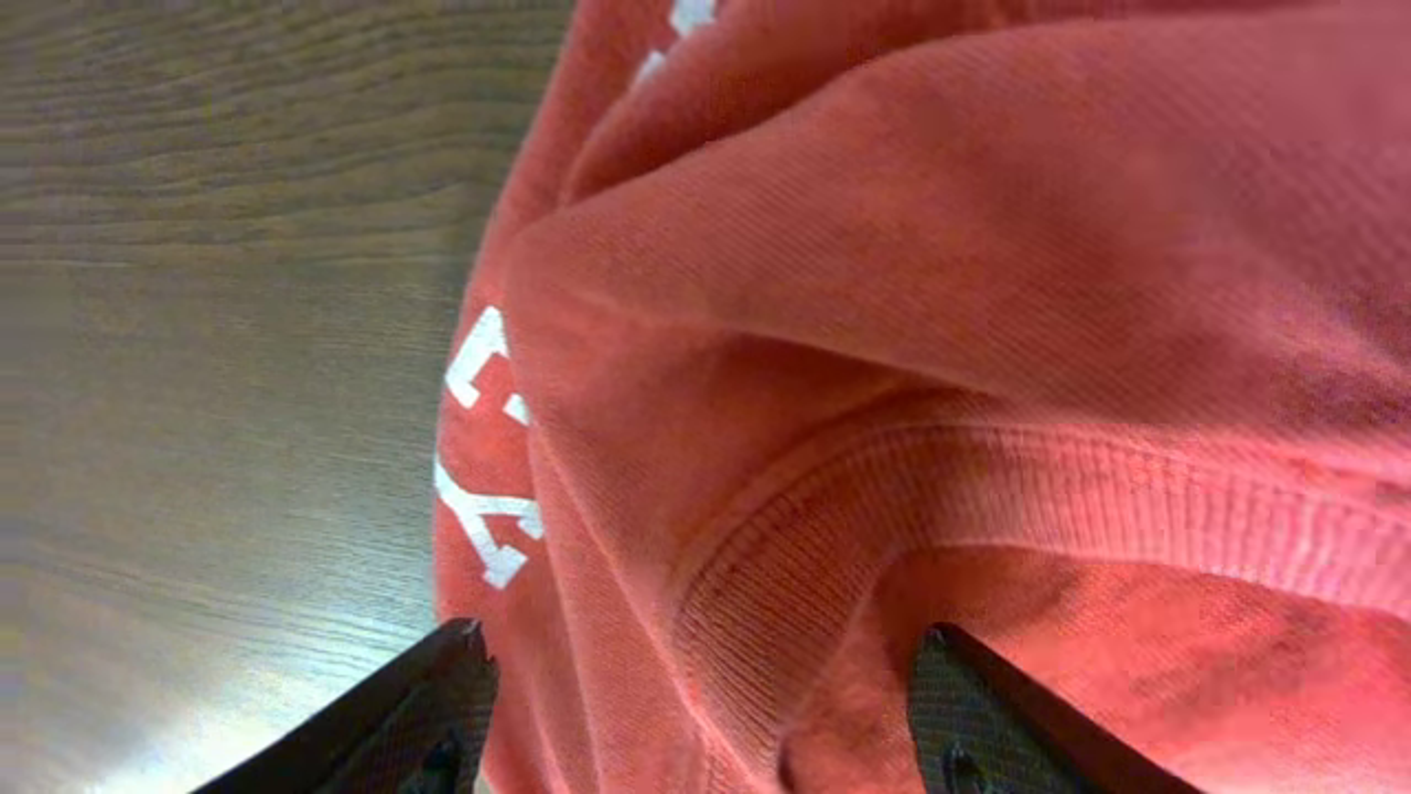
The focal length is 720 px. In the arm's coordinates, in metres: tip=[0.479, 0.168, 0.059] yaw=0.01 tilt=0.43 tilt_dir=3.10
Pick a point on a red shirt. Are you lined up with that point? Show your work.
Red shirt: at (933, 338)
Going straight down, the gripper lands at: (705, 644)
Error right in the image ≈ 0.022 m
Error up in the image ≈ 0.041 m
Image right, in the arm's axes = (cos(yaw), sin(yaw)) = (cos(0.01), sin(0.01)) = (1.000, 0.010)
Image up, in the arm's axes = (-sin(yaw), cos(yaw)) = (-0.010, 1.000)
Move = error right × image right + error up × image up = 0.022 × (1.000, 0.010) + 0.041 × (-0.010, 1.000) = (0.022, 0.041) m
Goal = tip + move = (0.479, 0.168) + (0.022, 0.041) = (0.501, 0.209) m
Distance to move = √(0.022² + 0.041²) = 0.047 m
Lined up (within 0.02 m)? 0.047 ≥ 0.02, so no
